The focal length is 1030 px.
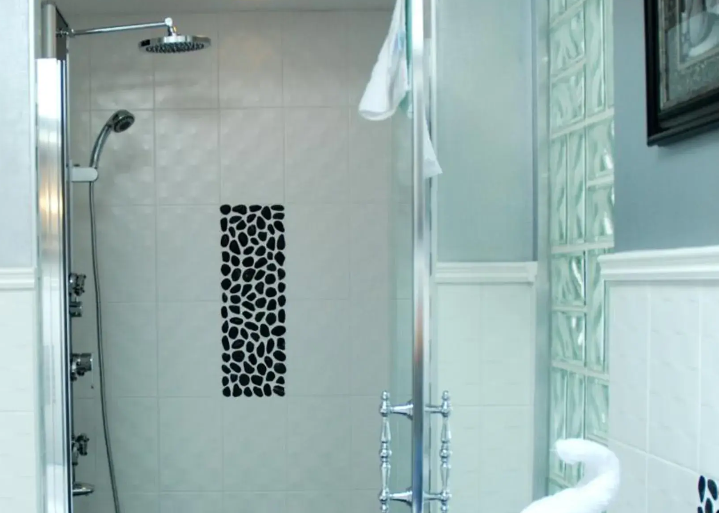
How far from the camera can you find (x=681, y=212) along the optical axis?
1.71m

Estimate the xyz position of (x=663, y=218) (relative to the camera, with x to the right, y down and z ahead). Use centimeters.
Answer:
(50, -6, 178)

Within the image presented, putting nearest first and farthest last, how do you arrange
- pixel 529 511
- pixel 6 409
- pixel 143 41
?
pixel 529 511 < pixel 6 409 < pixel 143 41

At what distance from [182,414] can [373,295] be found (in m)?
0.76

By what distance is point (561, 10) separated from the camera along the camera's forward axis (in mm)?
2407

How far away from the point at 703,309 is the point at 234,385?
2036 mm

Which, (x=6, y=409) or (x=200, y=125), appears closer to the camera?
(x=6, y=409)

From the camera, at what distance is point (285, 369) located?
11.3 feet

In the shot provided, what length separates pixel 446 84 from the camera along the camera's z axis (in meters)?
2.50

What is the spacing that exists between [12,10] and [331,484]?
183cm

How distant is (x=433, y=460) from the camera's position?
2422mm

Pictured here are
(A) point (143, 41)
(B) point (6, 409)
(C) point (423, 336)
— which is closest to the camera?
(C) point (423, 336)

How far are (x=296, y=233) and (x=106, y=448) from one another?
0.96 m

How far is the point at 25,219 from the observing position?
2.44 m

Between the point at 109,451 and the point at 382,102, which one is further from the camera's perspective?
the point at 109,451

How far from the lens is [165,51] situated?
2.91 m

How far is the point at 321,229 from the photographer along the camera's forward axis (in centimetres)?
344

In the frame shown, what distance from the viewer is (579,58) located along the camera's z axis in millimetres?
2284

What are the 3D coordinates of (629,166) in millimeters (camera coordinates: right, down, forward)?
(483, -160, 1923)

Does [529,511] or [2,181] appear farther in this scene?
[2,181]

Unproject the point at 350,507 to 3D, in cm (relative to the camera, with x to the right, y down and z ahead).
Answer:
(-3, 85, 343)

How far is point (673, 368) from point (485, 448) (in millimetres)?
806

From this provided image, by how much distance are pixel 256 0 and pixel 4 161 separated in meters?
1.18
